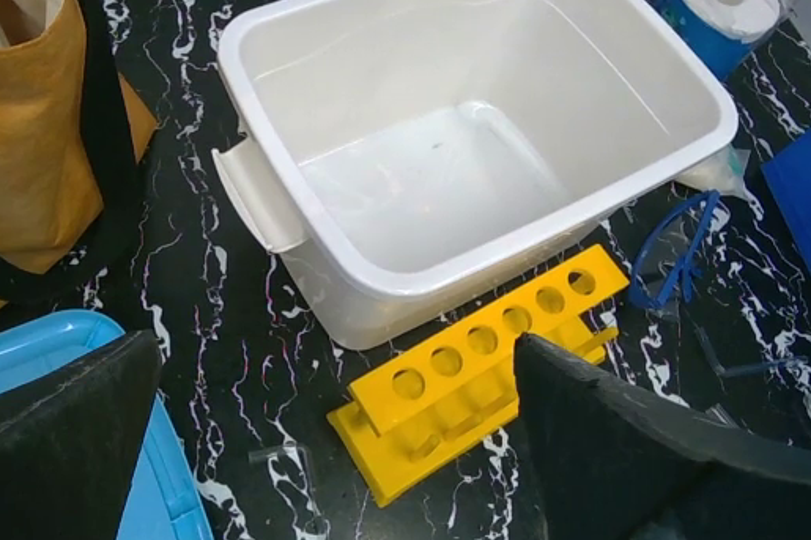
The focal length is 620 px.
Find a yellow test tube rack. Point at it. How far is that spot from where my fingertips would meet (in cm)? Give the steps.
Where the fingertips would meet: at (332, 343), depth ≈ 14.9 cm
Yellow test tube rack: at (413, 406), depth ≈ 39.9 cm
Forward = object depth - fingertip depth = 39.9 - 14.9 = 25.0 cm
Right of the fingertips ≈ 4.9 cm
Down from the fingertips ≈ 7.3 cm
Distance = √(forward² + right² + down²) = √(25.0² + 4.9² + 7.3²) = 26.5 cm
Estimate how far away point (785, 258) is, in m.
0.61
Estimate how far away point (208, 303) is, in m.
0.51
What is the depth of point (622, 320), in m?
0.55
